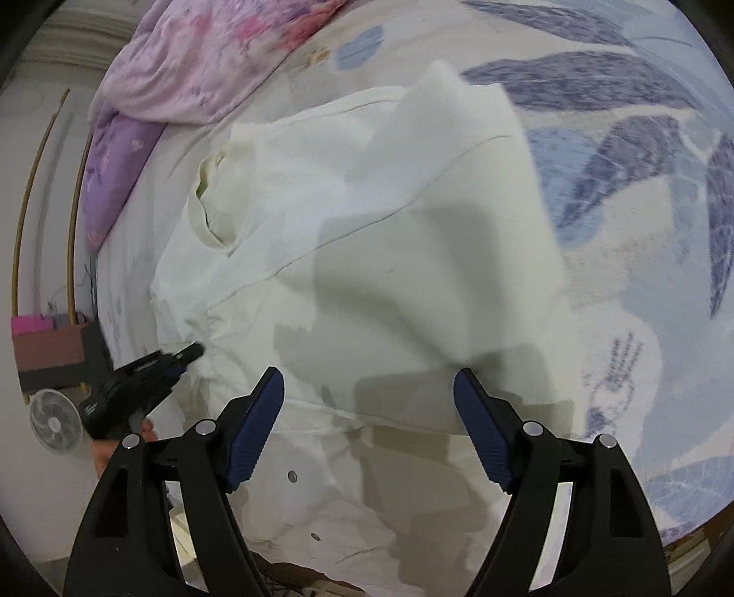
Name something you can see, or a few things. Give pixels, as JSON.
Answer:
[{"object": "bed", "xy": [642, 257]}]

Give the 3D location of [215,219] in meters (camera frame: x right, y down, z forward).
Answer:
(-0.191, -0.104, 0.313)

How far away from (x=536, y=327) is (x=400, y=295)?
9.6 cm

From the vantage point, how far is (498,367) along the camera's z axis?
16.9cm

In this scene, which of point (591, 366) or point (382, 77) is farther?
point (382, 77)

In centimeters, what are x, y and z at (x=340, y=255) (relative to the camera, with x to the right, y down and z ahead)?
(-2.0, -3.6, 21.8)

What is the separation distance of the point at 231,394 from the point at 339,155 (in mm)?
295

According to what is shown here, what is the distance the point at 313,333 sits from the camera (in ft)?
0.797

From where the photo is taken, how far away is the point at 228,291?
0.306 m

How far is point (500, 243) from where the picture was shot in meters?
0.164

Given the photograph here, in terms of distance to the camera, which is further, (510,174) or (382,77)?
(382,77)

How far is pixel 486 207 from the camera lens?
0.167m

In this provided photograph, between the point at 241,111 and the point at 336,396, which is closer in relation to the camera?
the point at 336,396

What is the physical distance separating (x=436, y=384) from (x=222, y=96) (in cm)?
46.6

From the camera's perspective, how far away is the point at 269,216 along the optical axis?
263mm

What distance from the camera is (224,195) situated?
0.302m

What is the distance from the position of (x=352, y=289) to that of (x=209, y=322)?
22.5 centimetres

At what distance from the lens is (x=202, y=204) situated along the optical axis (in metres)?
0.324
